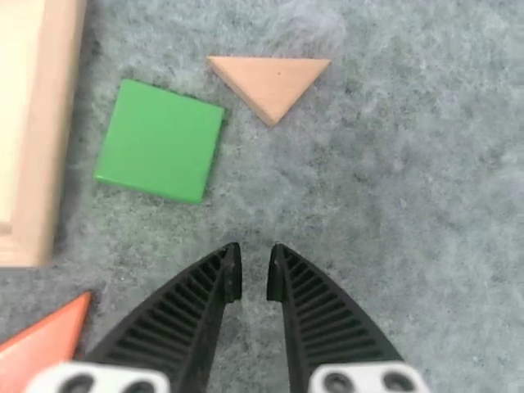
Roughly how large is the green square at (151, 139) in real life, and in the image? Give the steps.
Physical span: about 3.3 cm
Edge pixels: (109, 128), (212, 155)
Apparent span = sqrt((212 - 109)^2 + (155 - 128)^2) = 106 px
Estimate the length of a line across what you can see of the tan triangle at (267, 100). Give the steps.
Physical span: about 2.3 cm
Edge pixels: (267, 124), (268, 58)
Apparent span = sqrt((268 - 267)^2 + (124 - 58)^2) = 66 px
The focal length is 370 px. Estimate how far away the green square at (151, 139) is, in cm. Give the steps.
Depth = focal length * physical span / apparent span = 370 * 3.3 / 106 = 11.5 cm
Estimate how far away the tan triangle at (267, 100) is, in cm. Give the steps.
Depth = focal length * physical span / apparent span = 370 * 2.3 / 66 = 12.9 cm
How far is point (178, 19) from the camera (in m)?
0.13
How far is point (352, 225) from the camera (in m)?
0.14
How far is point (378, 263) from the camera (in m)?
0.15
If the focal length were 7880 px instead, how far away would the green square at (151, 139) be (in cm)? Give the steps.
Depth = focal length * physical span / apparent span = 7880 * 3.3 / 106 = 245.3 cm
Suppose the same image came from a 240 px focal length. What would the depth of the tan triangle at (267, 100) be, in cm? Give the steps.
Depth = focal length * physical span / apparent span = 240 * 2.3 / 66 = 8.4 cm
